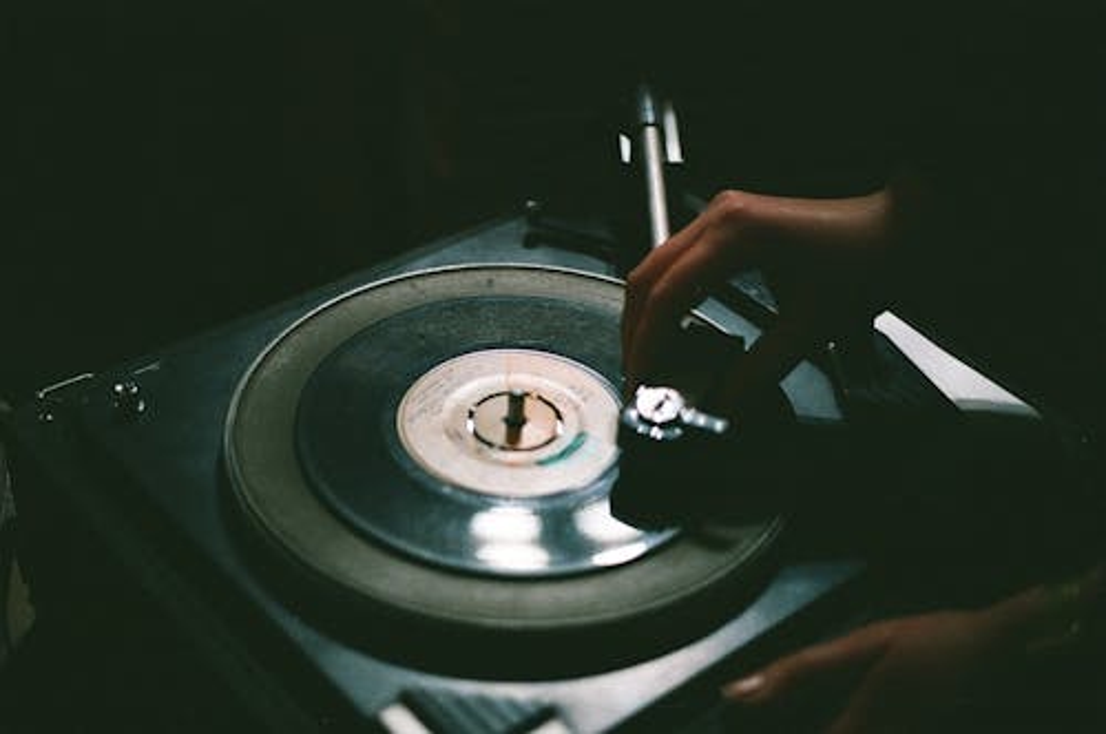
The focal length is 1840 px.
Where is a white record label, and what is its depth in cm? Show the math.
Location: (512, 423)
Opposite edges: (397, 418), (616, 427)
Span in pixels = √((616 - 397)² + (427 - 418)²) = 219 px
Physical span ≈ 9.1 cm
Distance = focal length · physical span / span in pixels = 1840 · 9.1 / 219 = 76.5 cm
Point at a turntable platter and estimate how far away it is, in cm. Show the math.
Location: (463, 456)
Opposite edges: (246, 376), (755, 562)
Span in pixels = √((755 - 246)² + (562 - 376)²) = 542 px
Physical span ≈ 21.4 cm
Distance = focal length · physical span / span in pixels = 1840 · 21.4 / 542 = 72.6 cm
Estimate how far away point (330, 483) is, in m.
0.71
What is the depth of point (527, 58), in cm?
99.9
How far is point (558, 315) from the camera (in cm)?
81.0
